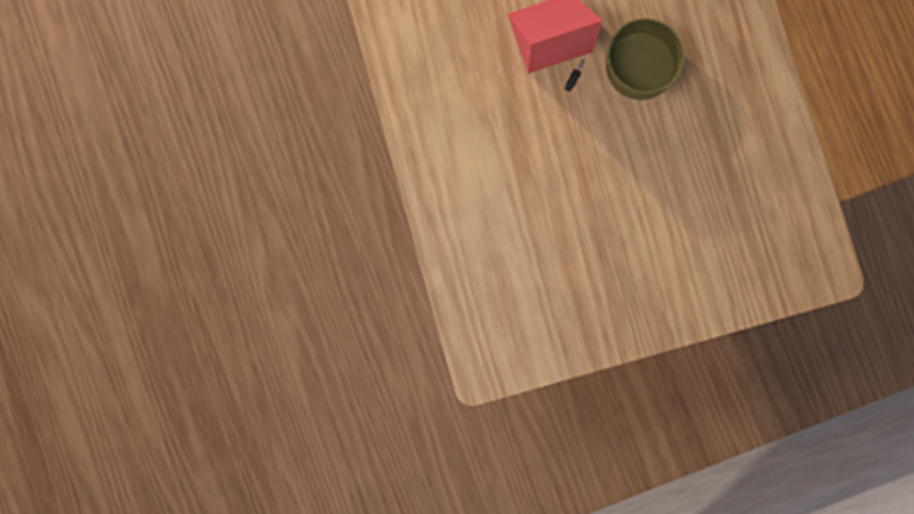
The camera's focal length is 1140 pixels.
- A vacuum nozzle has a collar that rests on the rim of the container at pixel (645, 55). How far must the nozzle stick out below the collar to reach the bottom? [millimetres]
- around 41 millimetres
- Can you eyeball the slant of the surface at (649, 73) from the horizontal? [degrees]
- around 0°
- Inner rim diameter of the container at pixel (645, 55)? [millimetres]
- around 74 millimetres
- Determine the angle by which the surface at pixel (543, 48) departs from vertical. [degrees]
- around 1°
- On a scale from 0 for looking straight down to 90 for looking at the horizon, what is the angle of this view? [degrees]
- around 5°
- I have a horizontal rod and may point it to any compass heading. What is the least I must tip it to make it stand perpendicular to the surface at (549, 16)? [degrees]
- around 31°
